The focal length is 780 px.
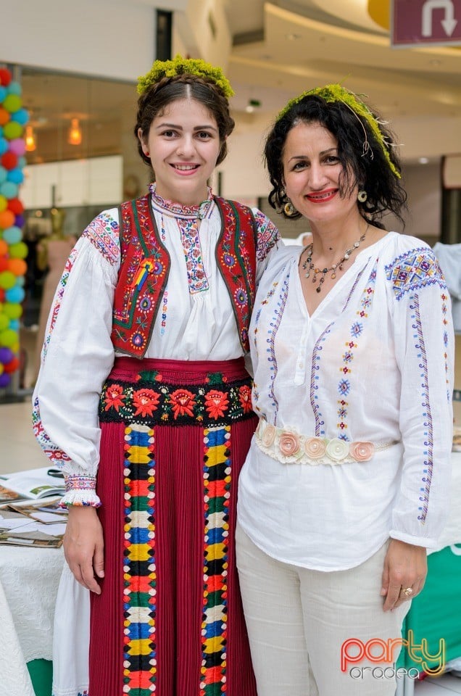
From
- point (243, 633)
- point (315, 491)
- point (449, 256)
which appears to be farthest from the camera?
point (449, 256)

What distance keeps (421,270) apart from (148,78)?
2.68 ft

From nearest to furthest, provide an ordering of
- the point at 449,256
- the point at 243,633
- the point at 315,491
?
the point at 315,491, the point at 243,633, the point at 449,256

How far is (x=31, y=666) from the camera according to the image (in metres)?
1.89

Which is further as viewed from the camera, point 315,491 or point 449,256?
point 449,256

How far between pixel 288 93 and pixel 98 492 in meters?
13.4

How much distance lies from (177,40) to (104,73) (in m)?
1.00

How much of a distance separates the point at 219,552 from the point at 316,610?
0.34 metres

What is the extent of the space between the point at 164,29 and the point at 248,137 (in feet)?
34.9

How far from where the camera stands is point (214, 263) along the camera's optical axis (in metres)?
1.86

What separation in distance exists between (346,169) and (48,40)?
6.07 meters

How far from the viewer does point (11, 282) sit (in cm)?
677

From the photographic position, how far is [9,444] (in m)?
5.46

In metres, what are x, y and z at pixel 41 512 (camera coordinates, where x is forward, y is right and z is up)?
(2.23, -0.54, -0.47)

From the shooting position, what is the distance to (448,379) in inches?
59.5

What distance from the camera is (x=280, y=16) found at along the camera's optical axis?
32.0ft

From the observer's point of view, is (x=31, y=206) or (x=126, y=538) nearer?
(x=126, y=538)

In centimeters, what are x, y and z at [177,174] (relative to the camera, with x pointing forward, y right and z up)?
(181, -12, 40)

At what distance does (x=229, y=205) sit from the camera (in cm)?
197

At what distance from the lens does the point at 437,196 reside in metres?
19.2

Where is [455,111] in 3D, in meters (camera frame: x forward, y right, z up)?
(15.70, 4.51, 4.74)

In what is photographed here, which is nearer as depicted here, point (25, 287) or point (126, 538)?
point (126, 538)

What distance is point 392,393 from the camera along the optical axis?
1543 mm
